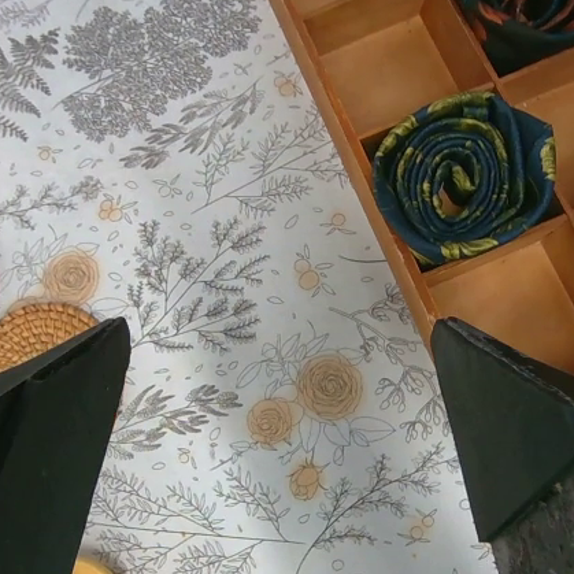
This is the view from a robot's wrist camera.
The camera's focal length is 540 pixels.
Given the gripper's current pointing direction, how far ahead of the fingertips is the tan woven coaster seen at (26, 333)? 10.5 centimetres
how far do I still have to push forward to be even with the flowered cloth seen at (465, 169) 15.2 centimetres
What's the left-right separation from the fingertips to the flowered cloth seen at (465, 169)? right: 10.2 centimetres
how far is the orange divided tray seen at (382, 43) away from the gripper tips 27.2 centimetres
